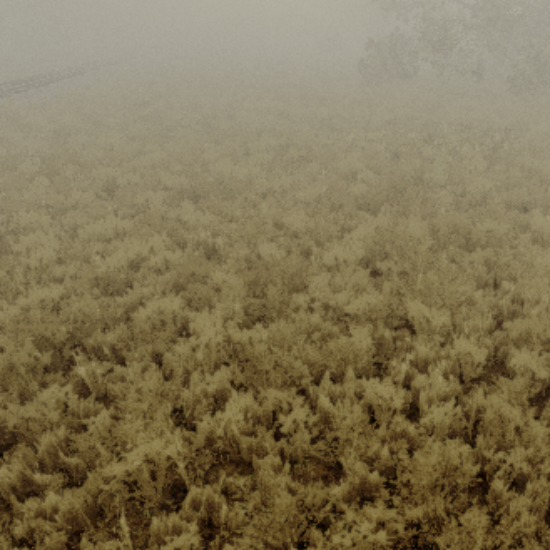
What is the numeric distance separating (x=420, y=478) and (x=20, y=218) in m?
8.46

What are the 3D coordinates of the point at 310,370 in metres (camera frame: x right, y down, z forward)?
(0.40, 1.06, 5.83)

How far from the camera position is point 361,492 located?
14.2ft

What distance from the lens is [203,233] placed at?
9384 mm

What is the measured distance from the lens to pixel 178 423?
214 inches

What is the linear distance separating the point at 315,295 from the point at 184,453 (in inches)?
134

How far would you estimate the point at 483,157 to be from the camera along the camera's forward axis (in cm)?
1378

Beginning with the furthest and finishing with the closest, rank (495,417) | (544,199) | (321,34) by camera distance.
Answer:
(321,34), (544,199), (495,417)

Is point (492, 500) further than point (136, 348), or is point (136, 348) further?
point (136, 348)

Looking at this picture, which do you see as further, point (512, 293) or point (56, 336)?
point (512, 293)

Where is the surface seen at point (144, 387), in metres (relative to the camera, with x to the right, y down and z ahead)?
(-1.20, 1.07, 5.11)

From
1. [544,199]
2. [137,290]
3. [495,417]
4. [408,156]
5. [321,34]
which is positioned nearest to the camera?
[495,417]

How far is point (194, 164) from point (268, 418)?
985cm

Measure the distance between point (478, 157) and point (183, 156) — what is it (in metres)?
7.56

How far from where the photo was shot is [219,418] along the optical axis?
16.5 ft

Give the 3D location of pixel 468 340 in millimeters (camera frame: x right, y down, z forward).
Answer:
(2278, 769, 6008)

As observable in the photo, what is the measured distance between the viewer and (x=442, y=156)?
13.2 m

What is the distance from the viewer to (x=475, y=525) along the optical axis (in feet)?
11.5

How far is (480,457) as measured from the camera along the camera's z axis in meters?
4.45

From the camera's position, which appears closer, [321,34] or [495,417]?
[495,417]

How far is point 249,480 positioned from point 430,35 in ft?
92.7

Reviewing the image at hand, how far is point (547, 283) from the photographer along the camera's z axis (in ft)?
22.2

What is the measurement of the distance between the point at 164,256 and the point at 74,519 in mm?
5305
